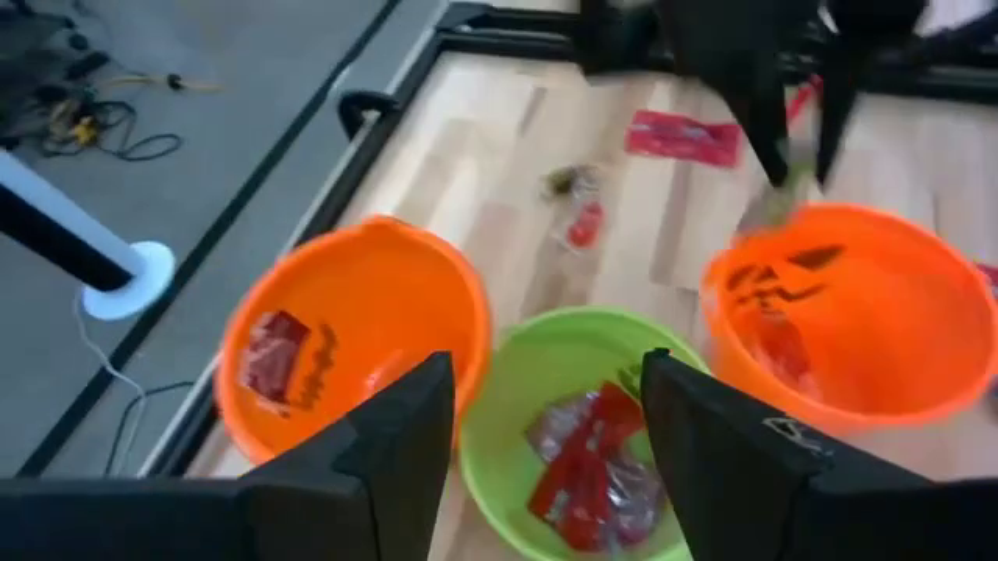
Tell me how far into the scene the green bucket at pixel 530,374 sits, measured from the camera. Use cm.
35.0
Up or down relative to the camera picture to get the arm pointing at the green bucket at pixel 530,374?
down
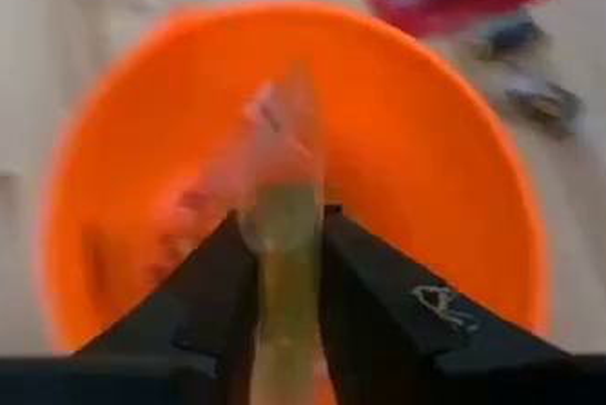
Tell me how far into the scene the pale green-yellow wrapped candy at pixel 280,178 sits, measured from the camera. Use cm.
10.0
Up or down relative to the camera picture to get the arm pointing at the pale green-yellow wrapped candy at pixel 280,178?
up
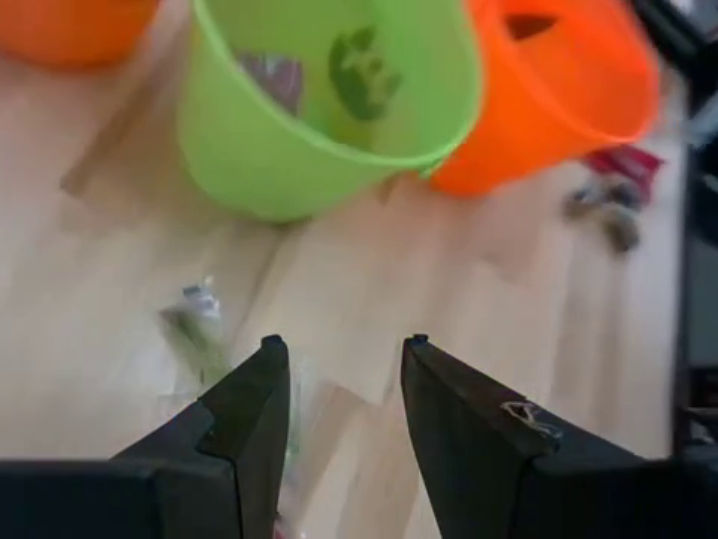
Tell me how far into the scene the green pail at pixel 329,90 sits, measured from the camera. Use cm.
32.0
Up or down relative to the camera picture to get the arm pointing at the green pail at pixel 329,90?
up
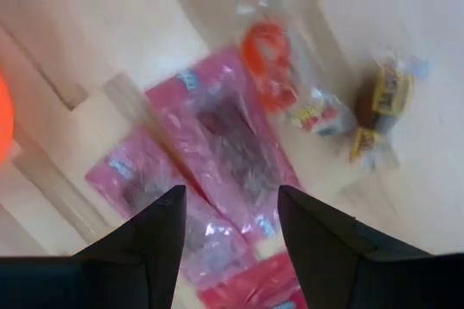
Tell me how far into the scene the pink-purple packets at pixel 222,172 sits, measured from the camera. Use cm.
17.0
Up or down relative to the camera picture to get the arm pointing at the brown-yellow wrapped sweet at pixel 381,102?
up
